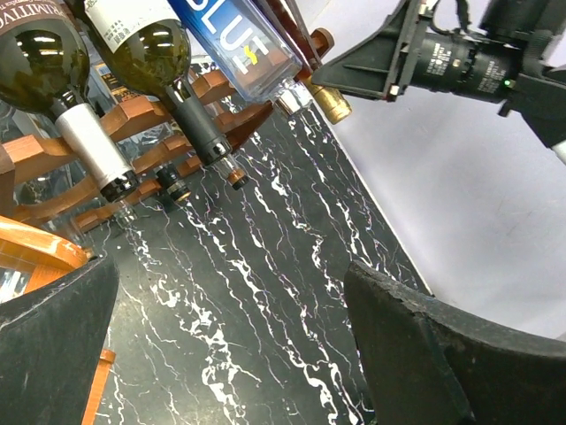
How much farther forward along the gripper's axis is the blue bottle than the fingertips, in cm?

25.9 cm.

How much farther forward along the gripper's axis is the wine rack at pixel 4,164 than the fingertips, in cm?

8.8 cm.

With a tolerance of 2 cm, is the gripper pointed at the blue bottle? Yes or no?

No.

